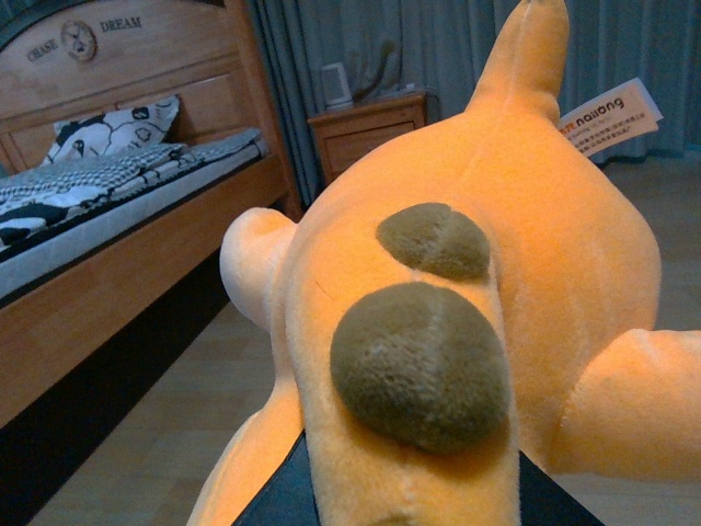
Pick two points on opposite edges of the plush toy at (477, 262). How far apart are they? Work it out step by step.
True size ≈ 15.1 cm
Edge pixels: (221, 262), (659, 262)
Size in pixels = 659 − 221 = 438 px
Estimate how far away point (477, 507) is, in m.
0.059
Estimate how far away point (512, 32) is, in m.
0.165
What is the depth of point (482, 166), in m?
0.122
